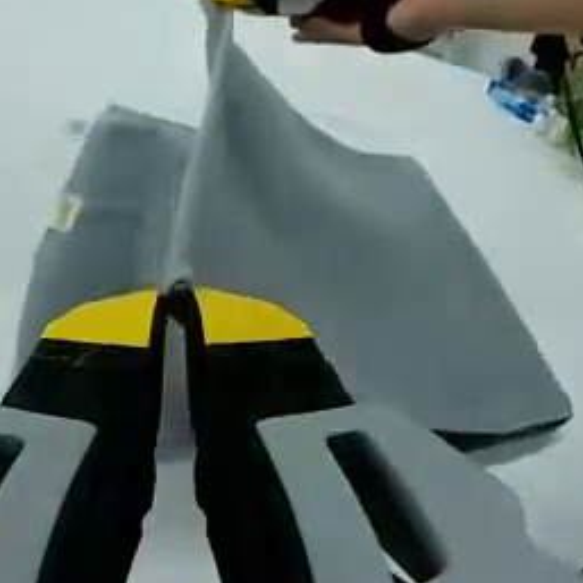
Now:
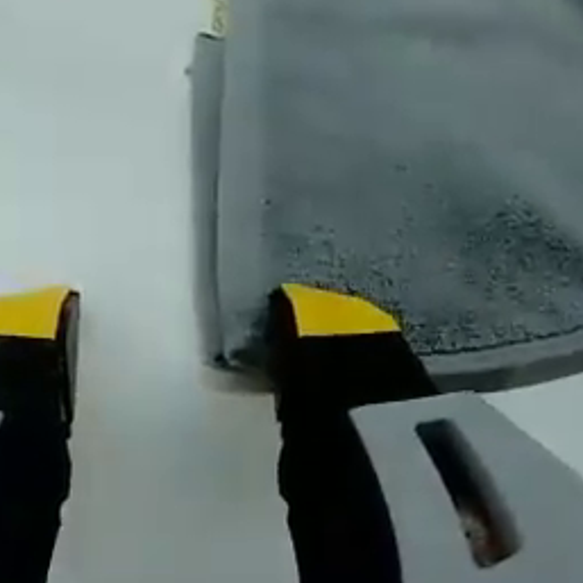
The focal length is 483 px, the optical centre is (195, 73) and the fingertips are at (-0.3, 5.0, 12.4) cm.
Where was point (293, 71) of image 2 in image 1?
[99, 261]
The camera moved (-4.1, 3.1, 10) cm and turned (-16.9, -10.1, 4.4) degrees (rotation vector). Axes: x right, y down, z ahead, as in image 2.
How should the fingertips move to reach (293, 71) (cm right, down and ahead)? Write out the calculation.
In image 1: (99, 261)
Lens distortion: too large to triangulate
Depth by eye ≈ 20.4 cm
Right of the camera = (x - centre x) · depth / focal length = (293 - 195) · 20.4 / 483 = 4.1 cm
Down from the camera = (y - centre y) · depth / focal length = (71 - 73) · 20.4 / 483 = -0.1 cm
From the fingertips = (right, down, depth) - fingertips = (4.1, -0.1, 20.4) - (-0.3, 5.0, 12.4) = (4.4, -5.1, 8.0) cm
Between the fingers? no
